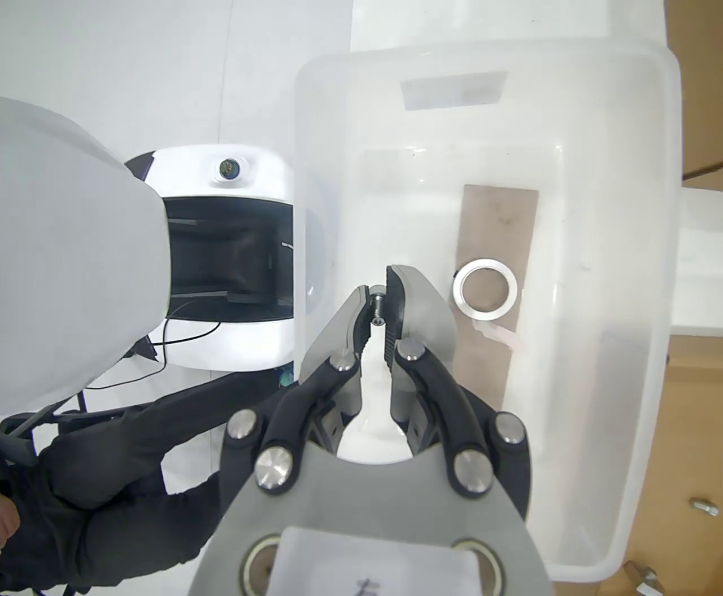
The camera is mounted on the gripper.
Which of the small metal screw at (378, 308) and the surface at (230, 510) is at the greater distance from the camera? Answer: small metal screw at (378, 308)
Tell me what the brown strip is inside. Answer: The brown strip is inside the translucent plastic bin.
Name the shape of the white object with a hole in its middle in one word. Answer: Ring
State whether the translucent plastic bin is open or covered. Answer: The translucent plastic bin is open.
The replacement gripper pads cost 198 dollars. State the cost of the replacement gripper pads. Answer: The replacement gripper pads cost 198 dollars.
